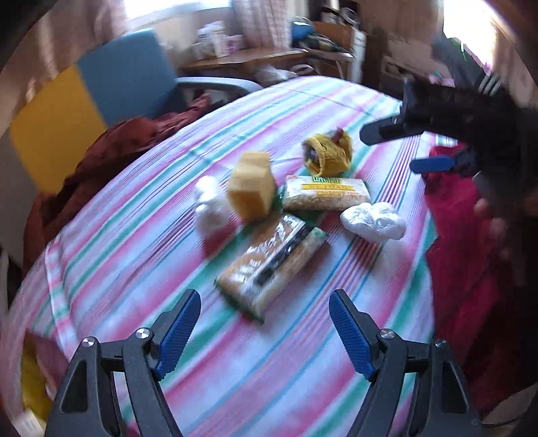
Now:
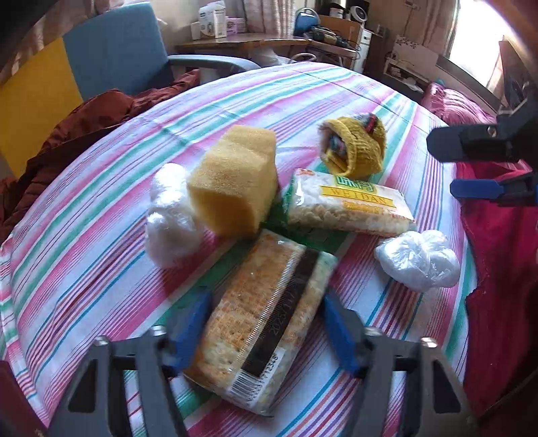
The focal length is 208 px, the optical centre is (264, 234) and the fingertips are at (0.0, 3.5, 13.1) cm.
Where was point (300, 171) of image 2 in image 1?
[288, 177]
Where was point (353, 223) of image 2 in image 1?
[324, 203]
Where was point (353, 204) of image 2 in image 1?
[323, 192]
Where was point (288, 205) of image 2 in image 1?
[282, 198]
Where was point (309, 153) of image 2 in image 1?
[297, 162]
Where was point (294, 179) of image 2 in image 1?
[285, 182]
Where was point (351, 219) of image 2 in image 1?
[322, 201]
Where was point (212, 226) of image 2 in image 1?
[236, 211]
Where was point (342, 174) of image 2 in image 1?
[317, 174]
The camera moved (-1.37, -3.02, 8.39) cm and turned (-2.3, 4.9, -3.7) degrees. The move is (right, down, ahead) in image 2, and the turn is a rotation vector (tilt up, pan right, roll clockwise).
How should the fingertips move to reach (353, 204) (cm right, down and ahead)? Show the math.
Match in image 1: (323, 192)
Lens distortion: too large to triangulate
Estimated depth ~ 12.9 cm
Right of the camera ~ 6.0 cm
Down from the camera ~ -2.1 cm
From the fingertips = (right, down, depth) - fingertips = (6.0, -2.1, 12.9) - (0.0, 3.5, 13.1) = (6.0, -5.6, -0.2) cm
Between the fingers? no
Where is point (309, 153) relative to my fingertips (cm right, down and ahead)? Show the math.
Match in image 1: (297, 162)
Lens distortion: small
Corrected for the turn = (297, 162) rotated by (2.3, -4.9, 3.7) degrees = (284, 155)
Disparity in x = 284 - 309 = -25 px
Pixels from centre = 284 - 264 = 20 px
Depth = (focal length * move right - pixels from centre * move ahead) / disparity = (208 * (-1.37) - 20 * 8.39) / (-25) = (-284.96 - 167.8) / (-25) = -452.76 / (-25) = 18.1 cm
Right of the camera ~ 4.2 cm
Down from the camera ~ -7.6 cm
From the fingertips = (right, down, depth) - fingertips = (4.2, -7.6, 18.1) - (0.0, 3.5, 13.1) = (4.2, -11.1, 5.0) cm
Between the fingers? no
